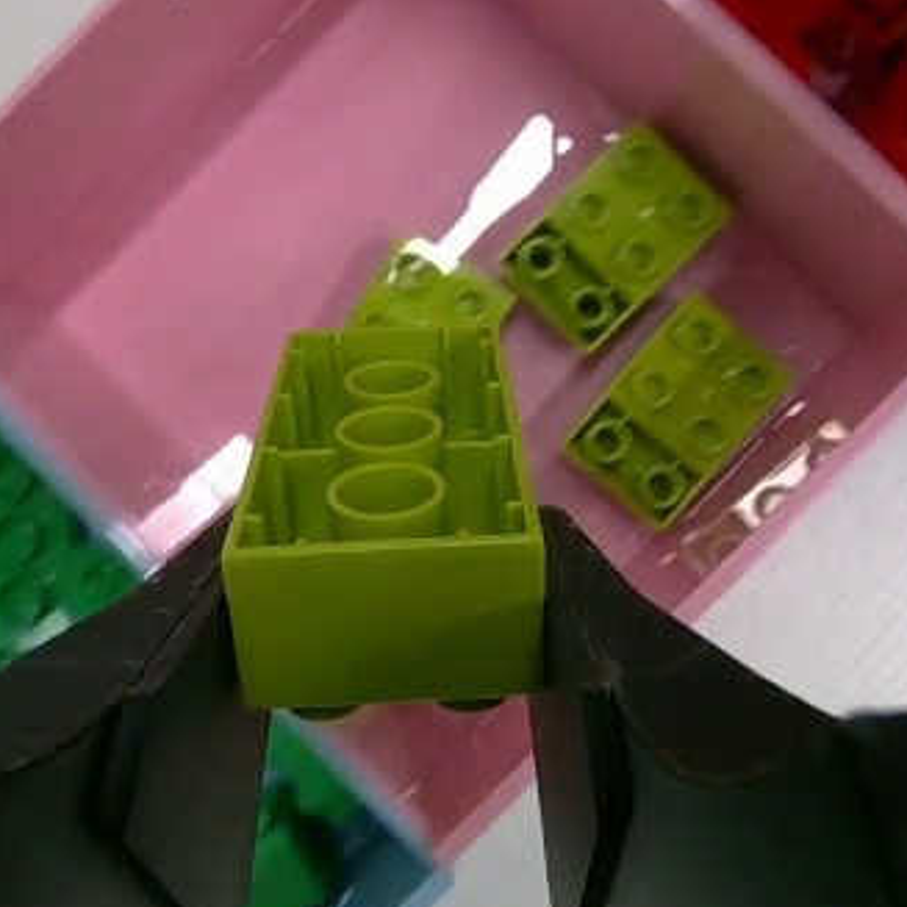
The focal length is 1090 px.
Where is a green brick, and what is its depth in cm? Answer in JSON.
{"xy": [386, 539], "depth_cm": 11.1}
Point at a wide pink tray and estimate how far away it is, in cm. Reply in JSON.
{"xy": [411, 18], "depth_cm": 27.7}
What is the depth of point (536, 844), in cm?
27.1
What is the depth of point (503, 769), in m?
0.21
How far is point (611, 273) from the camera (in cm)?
25.1
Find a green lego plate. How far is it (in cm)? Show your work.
Position in the image: (639, 212)
Opposite edges: (540, 312), (687, 165)
Apparent size = √((687 - 540)² + (312 - 165)²) = 208 px
Actual size ≈ 4.8 cm
Distance = focal length · actual size / apparent size = 1090 · 4.8 / 208 = 25.2 cm
